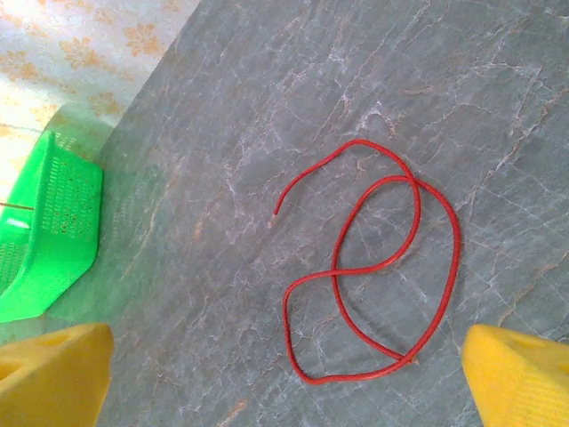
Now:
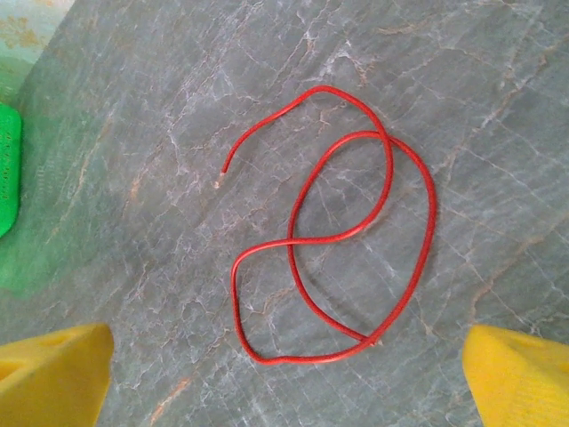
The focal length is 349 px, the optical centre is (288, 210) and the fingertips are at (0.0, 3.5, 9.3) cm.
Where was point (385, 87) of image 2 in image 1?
[411, 138]
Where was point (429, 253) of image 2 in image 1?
[456, 279]
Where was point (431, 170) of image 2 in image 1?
[455, 207]
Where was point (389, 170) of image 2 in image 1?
[417, 209]
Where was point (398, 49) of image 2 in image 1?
[421, 106]
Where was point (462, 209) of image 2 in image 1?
[484, 240]
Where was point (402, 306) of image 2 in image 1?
[434, 327]
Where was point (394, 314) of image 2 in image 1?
[427, 334]
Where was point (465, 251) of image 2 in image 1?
[488, 277]
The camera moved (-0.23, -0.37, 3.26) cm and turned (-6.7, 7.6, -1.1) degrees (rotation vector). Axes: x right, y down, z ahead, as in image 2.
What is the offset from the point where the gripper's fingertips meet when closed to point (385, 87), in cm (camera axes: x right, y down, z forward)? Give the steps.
Match in image 1: (411, 138)
Lens distortion: small
Corrected for the turn = (411, 138) rotated by (6.7, -7.6, 1.1) degrees = (366, 100)
Shift in x = 366 - 385 = -19 px
Pixels from centre = 366 - 288 = 78 px
Depth = (focal length · move right - pixels from centre · move ahead) / shift = (349 · (-0.23) - 78 · 3.26) / (-19) = (-80.27 - 254.28) / (-19) = -334.55 / (-19) = 17.6 cm
Right of the camera = (x - centre x) · depth / focal length = (385 - 288) · 17.6 / 349 = 4.9 cm
Down from the camera = (y - centre y) · depth / focal length = (87 - 210) · 17.6 / 349 = -6.2 cm
From the fingertips = (right, down, depth) - fingertips = (4.9, -6.2, 17.6) - (0.0, 3.5, 9.3) = (4.9, -9.7, 8.3) cm
If I closed now, would that point be between the fingertips? no
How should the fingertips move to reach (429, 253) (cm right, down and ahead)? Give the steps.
Match in image 1: (456, 279)
Lens distortion: small
Corrected for the turn = (456, 279) rotated by (6.7, -7.6, 1.1) degrees = (399, 237)
Shift in x = 399 - 429 = -30 px
Pixels from centre = 399 - 288 = 111 px
Depth = (focal length · move right - pixels from centre · move ahead) / shift = (349 · (-0.23) - 111 · 3.26) / (-30) = (-80.27 - 361.86) / (-30) = -442.13 / (-30) = 14.7 cm
Right of the camera = (x - centre x) · depth / focal length = (429 - 288) · 14.7 / 349 = 5.9 cm
Down from the camera = (y - centre y) · depth / focal length = (253 - 210) · 14.7 / 349 = 1.8 cm
From the fingertips = (right, down, depth) - fingertips = (5.9, 1.8, 14.7) - (0.0, 3.5, 9.3) = (5.9, -1.7, 5.4) cm
If I closed now, would that point be between the fingertips? no
